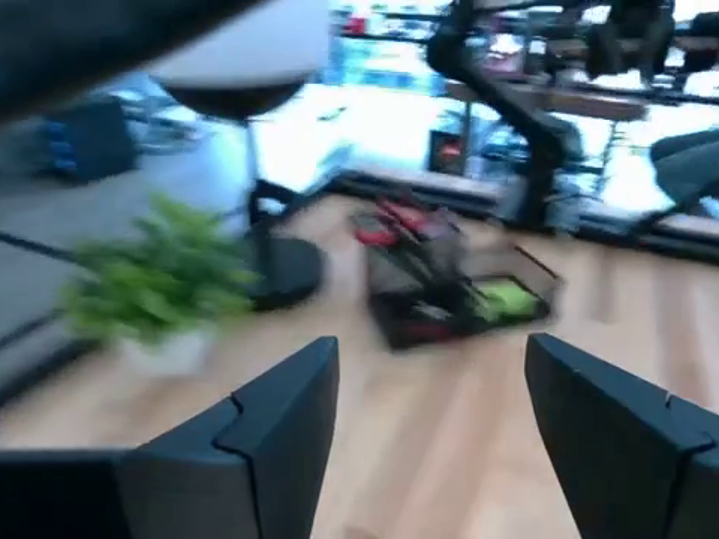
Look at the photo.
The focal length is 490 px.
Q: Which sits further from the lens, pixel (619, 217) or pixel (255, 295)?
A: pixel (619, 217)
Q: Which sits further from the lens, pixel (364, 481) or pixel (578, 312)?
A: pixel (578, 312)
Q: Which sits further from the lens, pixel (544, 223) or pixel (471, 367)?
A: pixel (544, 223)
Q: Find the depth of pixel (614, 47). Measure in inches. Just the number.
A: 20.5
Q: How far is pixel (471, 367) to pixel (619, 217) (inches)? Just the number.
A: 17.8
